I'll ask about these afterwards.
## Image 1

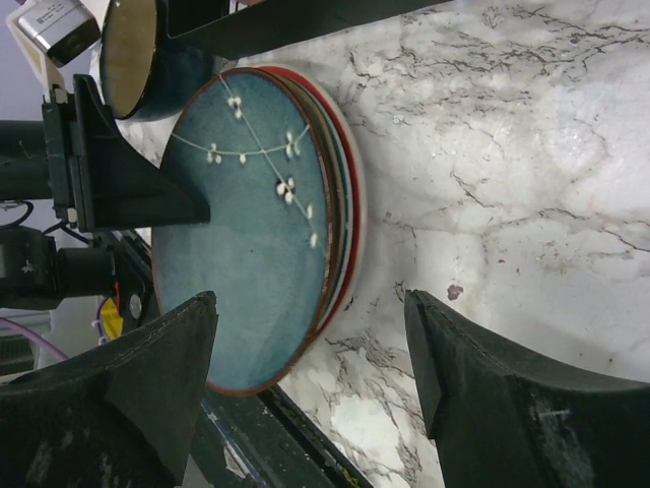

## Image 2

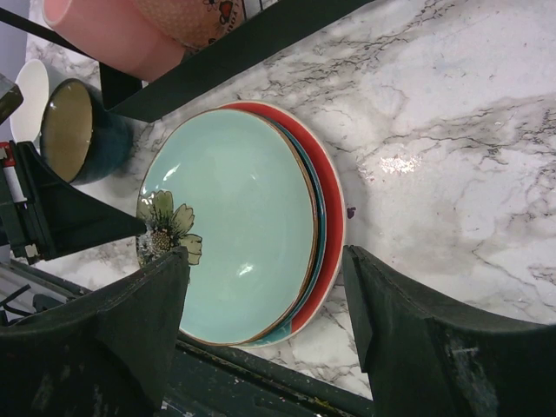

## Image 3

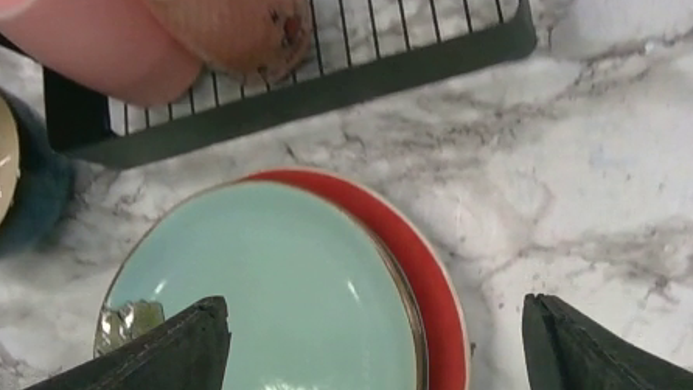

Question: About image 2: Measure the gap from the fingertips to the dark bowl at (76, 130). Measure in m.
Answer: 0.339

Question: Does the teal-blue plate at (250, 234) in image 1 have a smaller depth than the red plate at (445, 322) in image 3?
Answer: yes

